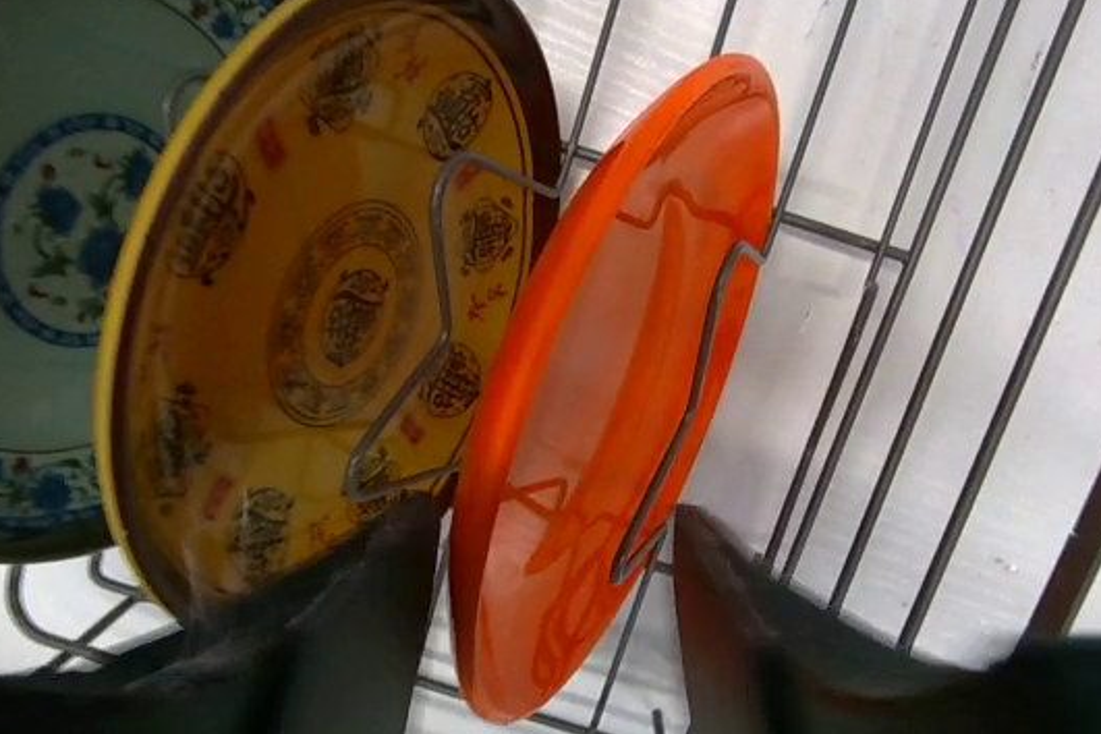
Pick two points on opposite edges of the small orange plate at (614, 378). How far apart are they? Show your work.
Real size ≈ 12.7 cm
Edges: (473, 705), (741, 53)
Size in pixels = √((741 − 473)² + (705 − 53)²) = 705 px
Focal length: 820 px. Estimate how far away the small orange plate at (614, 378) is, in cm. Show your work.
Depth = focal length × real size ÷ size in pixels = 820 × 12.7 ÷ 705 = 14.8 cm
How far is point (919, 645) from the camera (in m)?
0.271
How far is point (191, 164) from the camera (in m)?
0.119
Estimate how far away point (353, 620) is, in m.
0.091
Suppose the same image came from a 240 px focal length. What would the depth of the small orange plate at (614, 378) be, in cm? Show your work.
Depth = focal length × real size ÷ size in pixels = 240 × 12.7 ÷ 705 = 4.3 cm
